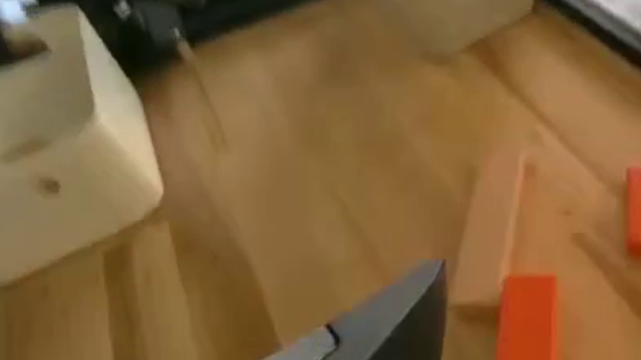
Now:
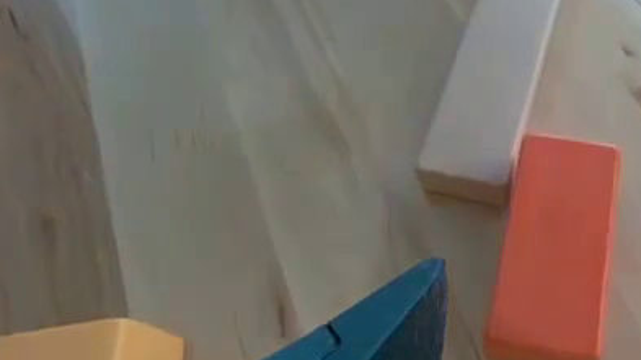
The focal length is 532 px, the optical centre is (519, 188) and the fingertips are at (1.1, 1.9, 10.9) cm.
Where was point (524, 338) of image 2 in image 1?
out of view
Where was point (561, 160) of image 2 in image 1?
[525, 288]
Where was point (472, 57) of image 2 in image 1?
[472, 234]
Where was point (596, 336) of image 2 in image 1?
out of view
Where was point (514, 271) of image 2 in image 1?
[505, 350]
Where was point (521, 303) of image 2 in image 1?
out of view
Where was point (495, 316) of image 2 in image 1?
out of view
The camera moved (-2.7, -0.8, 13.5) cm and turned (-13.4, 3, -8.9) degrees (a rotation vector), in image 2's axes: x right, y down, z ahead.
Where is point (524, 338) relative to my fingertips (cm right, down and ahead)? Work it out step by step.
In image 1: out of view, so can't triangulate
Depth ≈ 12.9 cm
Right of the camera = (x - centre x) * depth / focal length = (524 - 519) * 12.9 / 532 = 0.1 cm
Down from the camera = (y - centre y) * depth / focal length = (338 - 188) * 12.9 / 532 = 3.6 cm
Offset = (right, down, depth) - fingertips = (0.1, 3.6, 12.9) - (1.1, 1.9, 10.9) = (-1.0, 1.7, 2.0) cm
Between the fingers? no
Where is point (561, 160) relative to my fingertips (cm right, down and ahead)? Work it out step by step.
In image 1: (525, 288)
Lens distortion: small
With the camera's turn undone = (525, 288) rotated by (13.4, -3, 8.9) degrees = (492, 160)
Parallax in x = 492 - 561 = -69 px
Pixels from centre = 492 - 519 = -27 px
Depth = (focal length * move right - pixels from centre * move ahead) / parallax = (532 * (-2.7) - (-27) * 13.5) / (-69) = (-1436.4 - (-364.5)) / (-69) = -1071.9 / (-69) = 15.5 cm
Right of the camera = (x - centre x) * depth / focal length = (561 - 519) * 15.5 / 532 = 1.2 cm
Down from the camera = (y - centre y) * depth / focal length = (160 - 188) * 15.5 / 532 = -0.8 cm
Offset = (right, down, depth) - fingertips = (1.2, -0.8, 15.5) - (1.1, 1.9, 10.9) = (0.1, -2.7, 4.6) cm
Between the fingers? no
